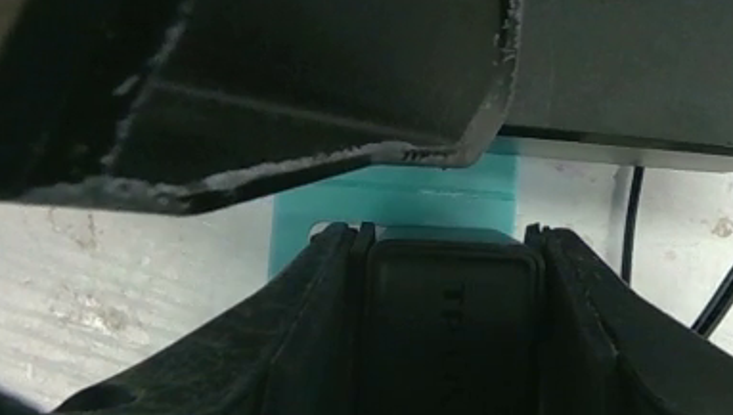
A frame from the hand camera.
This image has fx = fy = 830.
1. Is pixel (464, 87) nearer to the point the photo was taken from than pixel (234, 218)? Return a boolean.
True
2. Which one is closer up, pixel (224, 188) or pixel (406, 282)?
The nearer one is pixel (224, 188).
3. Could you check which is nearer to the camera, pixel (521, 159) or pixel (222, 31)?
I'd say pixel (222, 31).
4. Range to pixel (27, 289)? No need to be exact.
Its depth is about 20 centimeters.
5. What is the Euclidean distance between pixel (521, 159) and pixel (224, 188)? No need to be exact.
Best guess: 13 centimeters.
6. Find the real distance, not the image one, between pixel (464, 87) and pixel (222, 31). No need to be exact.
About 4 centimeters, straight-line.
